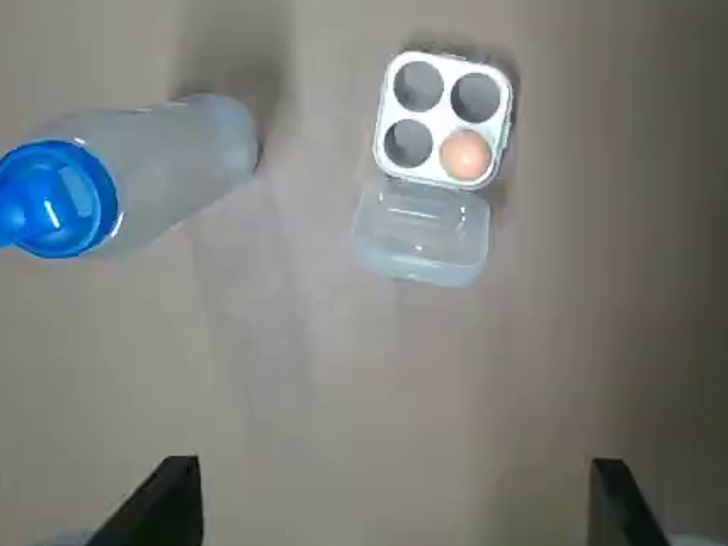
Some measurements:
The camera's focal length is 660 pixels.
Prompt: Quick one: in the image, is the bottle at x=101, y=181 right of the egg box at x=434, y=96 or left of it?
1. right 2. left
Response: 2

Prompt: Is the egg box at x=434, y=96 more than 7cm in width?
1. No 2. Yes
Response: 2

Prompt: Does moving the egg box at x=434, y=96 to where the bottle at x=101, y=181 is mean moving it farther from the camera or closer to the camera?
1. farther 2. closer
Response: 2

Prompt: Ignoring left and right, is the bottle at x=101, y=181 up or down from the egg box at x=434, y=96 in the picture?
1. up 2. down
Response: 2

